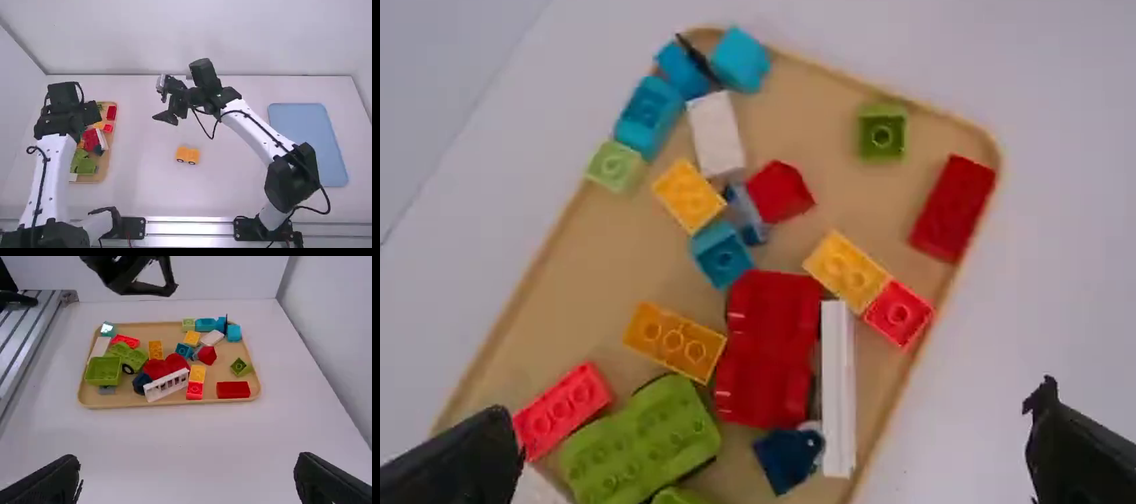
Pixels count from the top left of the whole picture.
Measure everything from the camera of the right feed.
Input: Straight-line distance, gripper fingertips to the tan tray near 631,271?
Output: 297 millimetres.
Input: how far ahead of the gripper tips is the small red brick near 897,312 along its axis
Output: 199 millimetres.
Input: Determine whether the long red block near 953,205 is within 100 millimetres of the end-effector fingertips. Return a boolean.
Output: False
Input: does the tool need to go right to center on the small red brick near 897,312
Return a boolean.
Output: True
